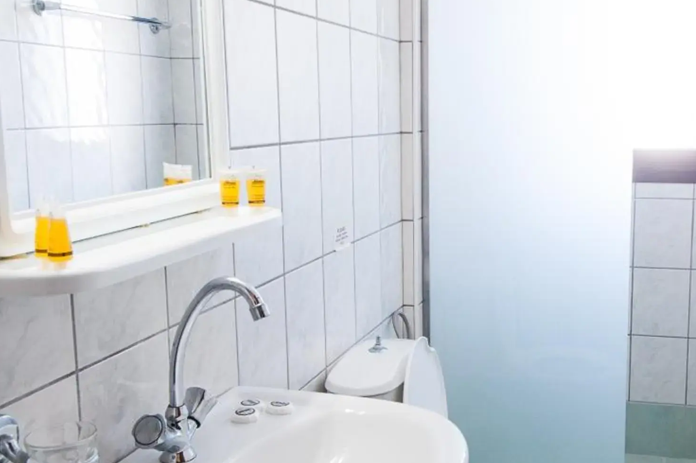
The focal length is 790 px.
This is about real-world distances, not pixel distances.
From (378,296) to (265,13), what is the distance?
93cm

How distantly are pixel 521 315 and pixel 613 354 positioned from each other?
30cm

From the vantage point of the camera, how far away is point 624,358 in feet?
7.43

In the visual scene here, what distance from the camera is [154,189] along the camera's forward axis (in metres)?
1.26

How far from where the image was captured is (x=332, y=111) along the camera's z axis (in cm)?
189

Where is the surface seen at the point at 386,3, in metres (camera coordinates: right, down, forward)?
(0.11, -0.64, 2.23)

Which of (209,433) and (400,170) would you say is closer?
(209,433)

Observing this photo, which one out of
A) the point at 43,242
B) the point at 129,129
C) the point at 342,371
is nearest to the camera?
the point at 43,242

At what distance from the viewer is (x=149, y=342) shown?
4.24 feet

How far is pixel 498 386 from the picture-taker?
2.39m

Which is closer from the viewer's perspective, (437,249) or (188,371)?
(188,371)

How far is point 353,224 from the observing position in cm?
204

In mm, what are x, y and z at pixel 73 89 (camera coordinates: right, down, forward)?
(-359, -190, 1119)

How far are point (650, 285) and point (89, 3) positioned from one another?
2.37 metres

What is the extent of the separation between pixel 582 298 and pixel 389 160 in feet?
2.31

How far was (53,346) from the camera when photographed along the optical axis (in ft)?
3.61

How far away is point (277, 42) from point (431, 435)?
2.74ft

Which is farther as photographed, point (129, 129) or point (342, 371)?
point (342, 371)

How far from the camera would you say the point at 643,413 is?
9.73 feet

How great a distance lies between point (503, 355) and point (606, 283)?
39cm

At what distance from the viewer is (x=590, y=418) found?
232 centimetres

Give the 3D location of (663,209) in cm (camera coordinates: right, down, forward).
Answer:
(119, -8, 284)

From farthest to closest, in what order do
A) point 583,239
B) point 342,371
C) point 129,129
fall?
1. point 583,239
2. point 342,371
3. point 129,129
